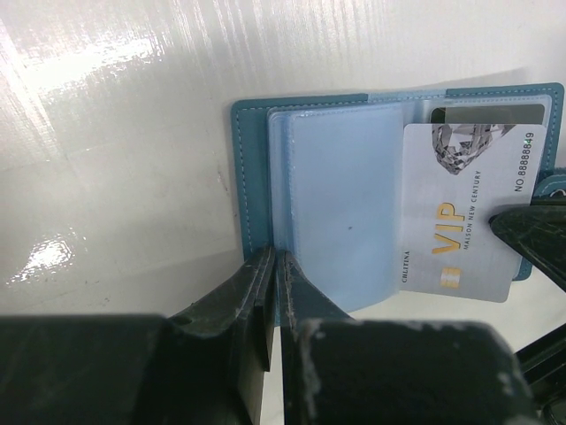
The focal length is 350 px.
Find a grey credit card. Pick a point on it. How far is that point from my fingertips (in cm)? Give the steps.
Where the fingertips would meet: at (276, 253), depth: about 15.0 cm
Grey credit card: at (504, 114), depth: about 15.0 cm
Ahead = object depth - fingertip depth = 15.0 - 15.0 = 0.0 cm
Right of the fingertips: about 10.0 cm
Down from the fingertips: about -6.1 cm
Total distance = sqrt(ahead^2 + right^2 + down^2) = sqrt(0.0^2 + 10.0^2 + (-6.1)^2) = 11.7 cm
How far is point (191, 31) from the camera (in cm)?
11.8
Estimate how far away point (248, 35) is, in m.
0.126
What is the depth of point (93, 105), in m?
0.115
